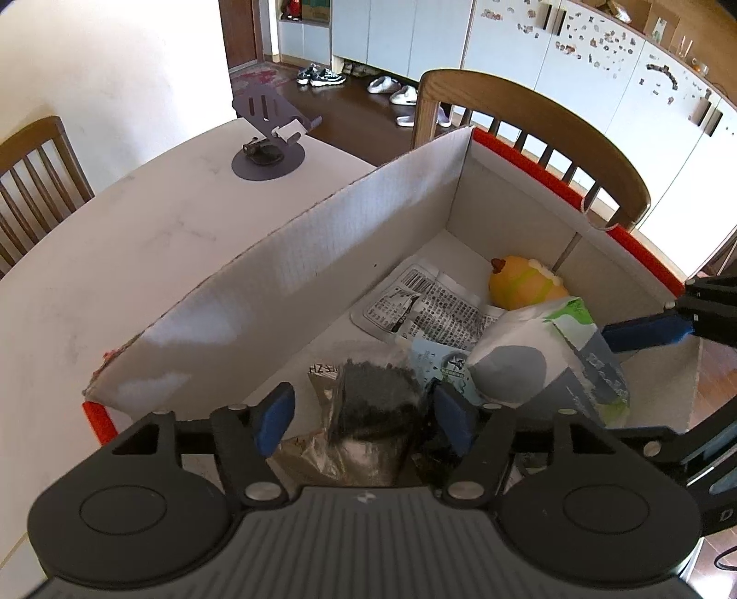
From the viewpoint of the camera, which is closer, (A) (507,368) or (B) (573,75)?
(A) (507,368)

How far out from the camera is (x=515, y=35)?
1.121 meters

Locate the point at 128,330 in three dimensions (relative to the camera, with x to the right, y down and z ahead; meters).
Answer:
(-0.188, 0.018, 0.227)

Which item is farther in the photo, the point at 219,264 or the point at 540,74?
the point at 540,74

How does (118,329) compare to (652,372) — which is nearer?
(652,372)

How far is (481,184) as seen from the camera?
22.5cm

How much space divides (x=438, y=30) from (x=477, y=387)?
195.8 centimetres

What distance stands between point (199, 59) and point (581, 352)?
3.779 ft

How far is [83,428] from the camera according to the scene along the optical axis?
0.182 metres

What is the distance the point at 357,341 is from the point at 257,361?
2.59 inches

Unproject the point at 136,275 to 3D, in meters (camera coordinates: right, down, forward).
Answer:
(-0.202, -0.028, 0.254)

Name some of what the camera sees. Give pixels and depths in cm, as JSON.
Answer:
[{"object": "dark granule pouch", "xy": [376, 406], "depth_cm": 16.4}]

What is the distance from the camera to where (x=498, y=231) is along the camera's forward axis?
242mm

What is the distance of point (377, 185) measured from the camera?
171 mm

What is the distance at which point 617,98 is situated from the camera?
988 millimetres

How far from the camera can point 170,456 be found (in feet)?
0.215

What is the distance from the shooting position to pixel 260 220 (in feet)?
0.946

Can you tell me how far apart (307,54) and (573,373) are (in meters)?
2.851
